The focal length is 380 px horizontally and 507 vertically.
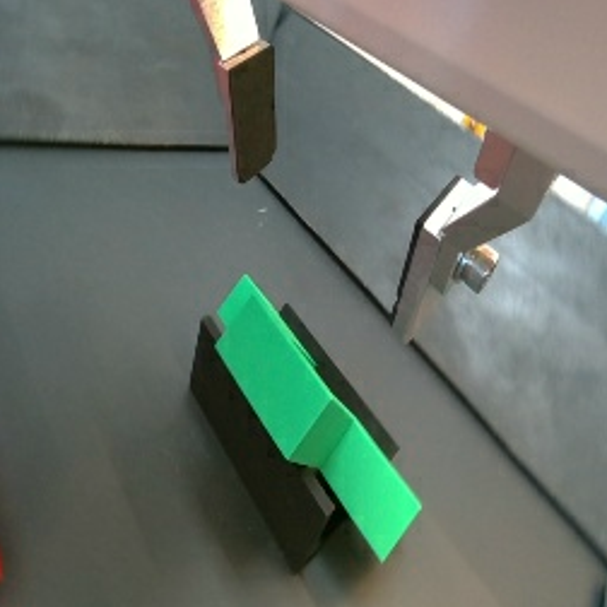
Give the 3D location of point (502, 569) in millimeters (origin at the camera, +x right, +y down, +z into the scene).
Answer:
(144, 144, 271)

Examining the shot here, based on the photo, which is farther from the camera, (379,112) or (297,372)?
(379,112)

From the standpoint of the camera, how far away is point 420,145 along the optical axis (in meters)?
0.473

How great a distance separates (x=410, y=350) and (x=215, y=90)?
1.228 feet

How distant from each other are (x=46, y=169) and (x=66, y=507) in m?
0.278

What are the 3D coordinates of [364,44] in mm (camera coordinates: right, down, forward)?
(12, -39, 75)

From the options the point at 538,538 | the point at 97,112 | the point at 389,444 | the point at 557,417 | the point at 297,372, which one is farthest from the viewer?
the point at 97,112

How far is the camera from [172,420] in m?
0.247

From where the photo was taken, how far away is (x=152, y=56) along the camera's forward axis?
0.461 metres

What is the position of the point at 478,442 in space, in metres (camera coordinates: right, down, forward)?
(0.163, 0.097, 0.351)

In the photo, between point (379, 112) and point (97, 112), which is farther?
point (379, 112)

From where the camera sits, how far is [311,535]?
0.654 feet

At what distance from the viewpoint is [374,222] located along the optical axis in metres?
0.458

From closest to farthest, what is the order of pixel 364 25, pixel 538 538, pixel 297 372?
pixel 364 25 < pixel 297 372 < pixel 538 538

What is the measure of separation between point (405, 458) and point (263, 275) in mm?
189

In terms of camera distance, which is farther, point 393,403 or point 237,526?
point 393,403

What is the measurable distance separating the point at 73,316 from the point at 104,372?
0.046m

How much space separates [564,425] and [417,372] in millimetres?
134

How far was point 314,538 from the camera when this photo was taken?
0.651ft

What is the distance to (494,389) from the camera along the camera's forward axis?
0.370 meters

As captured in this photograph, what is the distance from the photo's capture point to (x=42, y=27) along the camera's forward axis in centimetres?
37.8

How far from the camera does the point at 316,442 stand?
0.189 meters

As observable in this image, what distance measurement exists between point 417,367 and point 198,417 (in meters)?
0.232
